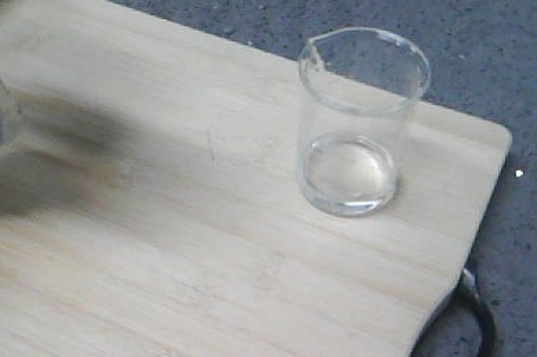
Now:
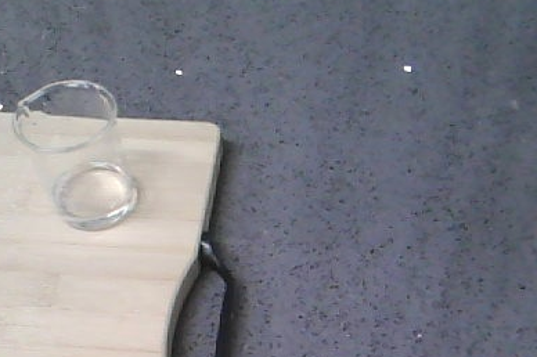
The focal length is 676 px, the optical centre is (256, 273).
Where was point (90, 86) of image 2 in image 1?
[404, 45]
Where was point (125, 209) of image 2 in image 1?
[378, 201]
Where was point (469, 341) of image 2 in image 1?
out of view
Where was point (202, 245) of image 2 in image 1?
[464, 274]
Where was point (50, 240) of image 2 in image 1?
[283, 211]
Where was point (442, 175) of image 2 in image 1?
out of view
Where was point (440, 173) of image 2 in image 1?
out of view
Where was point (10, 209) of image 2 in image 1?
[244, 161]
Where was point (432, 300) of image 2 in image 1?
out of view
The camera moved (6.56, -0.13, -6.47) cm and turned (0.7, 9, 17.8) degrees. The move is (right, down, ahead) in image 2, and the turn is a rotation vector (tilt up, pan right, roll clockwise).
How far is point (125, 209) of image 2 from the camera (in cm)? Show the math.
In image 1: (378, 201)
Lens distortion: small
Without the rotation = (378, 201) rotated by (-0.7, -9, -17.8) degrees = (246, 193)
Disparity in x = 246 - 125 = 121 px
Pixels from centre = 246 - 256 = -10 px
Depth = (focal length * move right - pixels from centre * move ahead) / disparity = (676 * 6.56 - (-10) * (-6.47)) / 121 = (4434.56 - 64.7) / 121 = 4369.86 / 121 = 36.1 cm
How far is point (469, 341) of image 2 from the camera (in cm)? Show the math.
In image 1: out of view, so can't triangulate
Depth ≈ 32.6 cm
